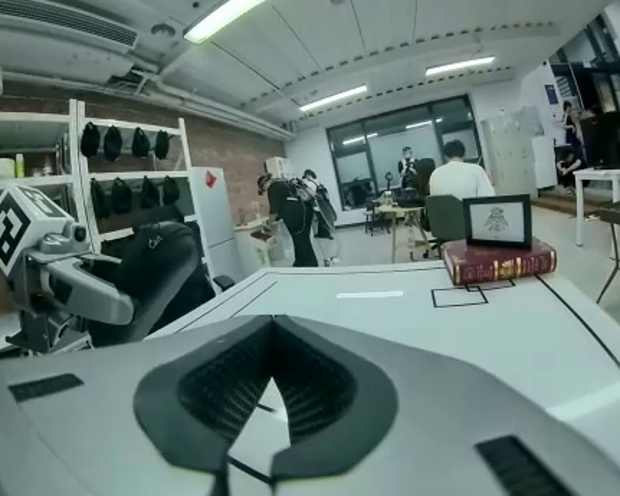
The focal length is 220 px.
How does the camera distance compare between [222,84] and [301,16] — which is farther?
[222,84]

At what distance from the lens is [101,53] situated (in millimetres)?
837

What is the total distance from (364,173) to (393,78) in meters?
2.064

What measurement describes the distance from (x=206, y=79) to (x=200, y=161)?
1.227 metres

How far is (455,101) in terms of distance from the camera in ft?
12.283

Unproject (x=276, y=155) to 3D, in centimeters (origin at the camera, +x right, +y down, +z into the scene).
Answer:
(-75.0, -214.9, 472.4)

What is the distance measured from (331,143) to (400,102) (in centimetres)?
179.7

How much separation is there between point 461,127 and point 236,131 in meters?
4.776

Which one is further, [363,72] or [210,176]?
[363,72]

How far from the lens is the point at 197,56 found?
1732 millimetres

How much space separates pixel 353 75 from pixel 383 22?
40.78 inches

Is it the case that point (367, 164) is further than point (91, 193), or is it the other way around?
point (367, 164)

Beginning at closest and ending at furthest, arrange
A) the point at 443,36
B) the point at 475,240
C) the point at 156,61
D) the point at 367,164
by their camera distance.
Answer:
the point at 475,240, the point at 156,61, the point at 443,36, the point at 367,164

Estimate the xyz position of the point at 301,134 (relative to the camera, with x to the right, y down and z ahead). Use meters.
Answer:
(-0.155, -2.659, 4.651)

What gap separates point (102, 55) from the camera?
0.860 meters

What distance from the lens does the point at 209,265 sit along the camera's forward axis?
1980mm

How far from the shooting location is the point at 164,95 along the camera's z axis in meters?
1.771

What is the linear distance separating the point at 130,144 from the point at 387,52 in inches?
141.85

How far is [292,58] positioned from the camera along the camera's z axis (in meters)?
2.287

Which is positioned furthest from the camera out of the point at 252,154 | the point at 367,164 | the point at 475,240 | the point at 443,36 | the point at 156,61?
the point at 367,164

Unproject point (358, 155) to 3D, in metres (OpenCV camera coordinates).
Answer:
(1.126, -1.997, 4.508)

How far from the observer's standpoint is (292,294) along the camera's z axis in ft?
1.807

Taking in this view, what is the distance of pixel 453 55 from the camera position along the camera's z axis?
2437 millimetres
